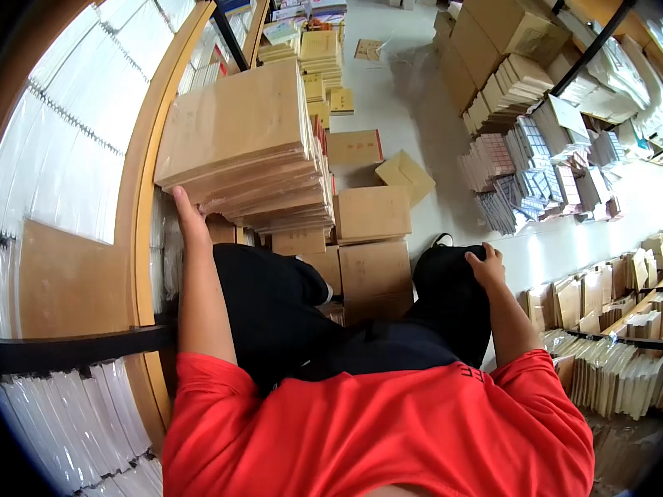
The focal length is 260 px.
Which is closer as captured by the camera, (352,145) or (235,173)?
(235,173)

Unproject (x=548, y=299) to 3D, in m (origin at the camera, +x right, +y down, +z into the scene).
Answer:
(1.114, 0.287, 0.941)

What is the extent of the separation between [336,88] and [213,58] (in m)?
0.810

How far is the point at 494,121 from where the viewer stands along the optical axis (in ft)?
3.139

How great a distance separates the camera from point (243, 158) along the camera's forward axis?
1.115 feet

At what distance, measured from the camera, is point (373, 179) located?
1.124 meters

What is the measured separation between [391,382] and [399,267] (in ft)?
2.161

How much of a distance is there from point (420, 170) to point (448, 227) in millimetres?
307

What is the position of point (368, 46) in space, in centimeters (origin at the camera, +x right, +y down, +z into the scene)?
(22.9, -137.1, 131.6)

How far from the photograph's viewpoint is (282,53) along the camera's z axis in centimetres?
91.9

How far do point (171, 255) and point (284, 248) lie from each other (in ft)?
1.457

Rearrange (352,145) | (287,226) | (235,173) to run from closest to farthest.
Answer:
(235,173) → (287,226) → (352,145)

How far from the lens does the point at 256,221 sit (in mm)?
768

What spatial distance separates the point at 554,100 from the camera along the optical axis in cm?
64.7

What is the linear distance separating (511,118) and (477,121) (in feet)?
0.635

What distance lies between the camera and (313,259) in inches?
37.80

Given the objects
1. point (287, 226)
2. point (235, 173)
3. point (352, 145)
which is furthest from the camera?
point (352, 145)

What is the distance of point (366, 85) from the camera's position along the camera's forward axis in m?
1.350

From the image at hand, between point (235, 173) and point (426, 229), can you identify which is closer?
point (235, 173)

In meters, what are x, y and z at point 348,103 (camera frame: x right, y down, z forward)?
(0.085, -0.802, 1.245)

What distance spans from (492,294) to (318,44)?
4.433 ft

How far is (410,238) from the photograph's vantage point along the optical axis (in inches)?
43.92
